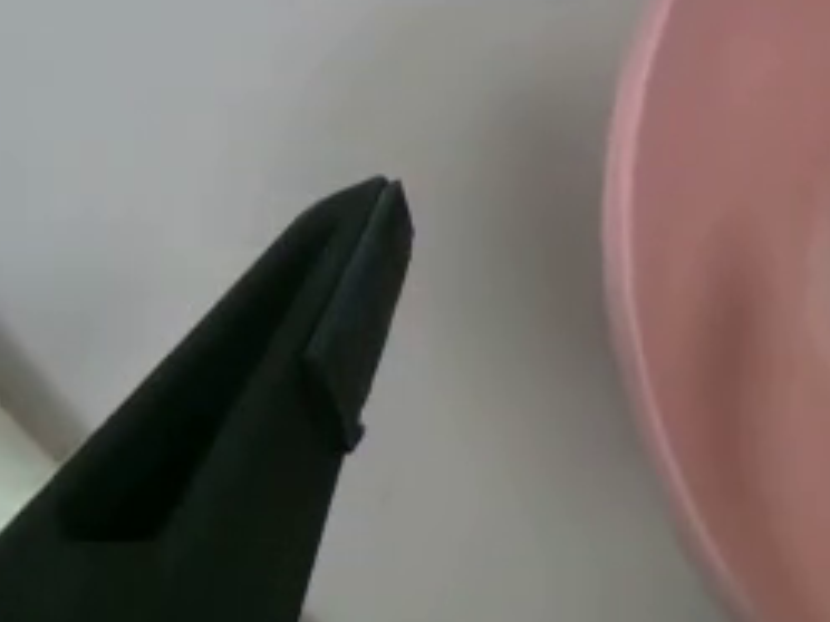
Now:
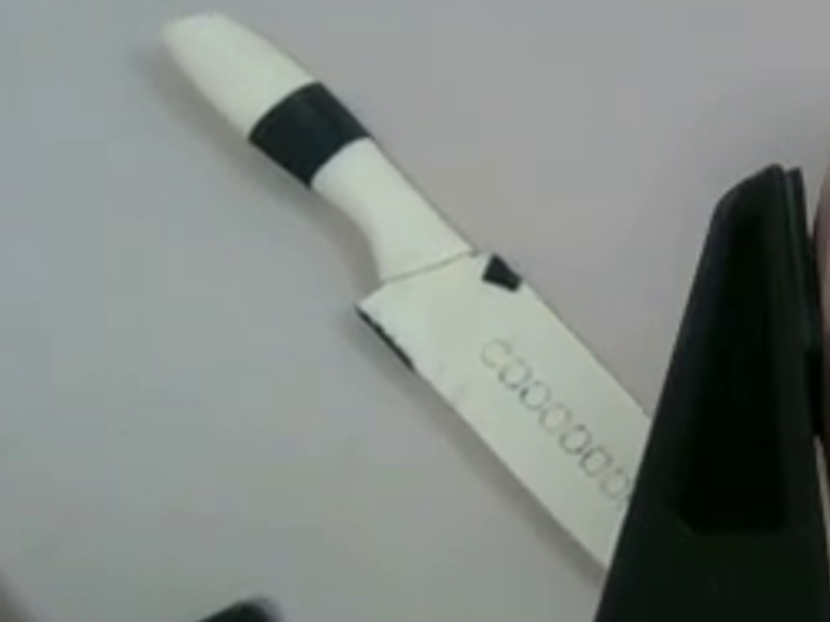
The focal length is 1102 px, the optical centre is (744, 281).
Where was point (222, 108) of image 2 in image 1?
out of view
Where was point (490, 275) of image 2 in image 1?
hidden
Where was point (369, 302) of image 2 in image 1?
out of view
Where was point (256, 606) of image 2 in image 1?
out of view
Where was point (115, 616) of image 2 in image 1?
out of view
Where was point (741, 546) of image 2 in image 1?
on the gripper
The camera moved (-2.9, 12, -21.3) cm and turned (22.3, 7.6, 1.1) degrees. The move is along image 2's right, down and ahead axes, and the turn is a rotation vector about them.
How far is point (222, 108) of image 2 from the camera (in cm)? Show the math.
In image 1: out of view, so can't triangulate
Depth by eye ≈ 35.1 cm
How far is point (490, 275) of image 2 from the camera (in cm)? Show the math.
In image 1: hidden, so can't triangulate
Depth by eye ≈ 34.7 cm
